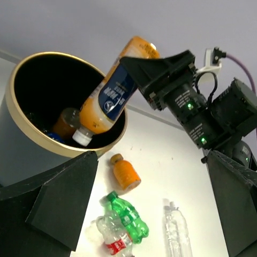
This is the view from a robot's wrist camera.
Where's the bin at [3, 155] relative to the claw, left or right?
Answer:
left
How far is the bin at [3, 155] beyond where the jaws currently end, along the gripper axis? In millimeters, please. Leave out the unit.
Answer:
125
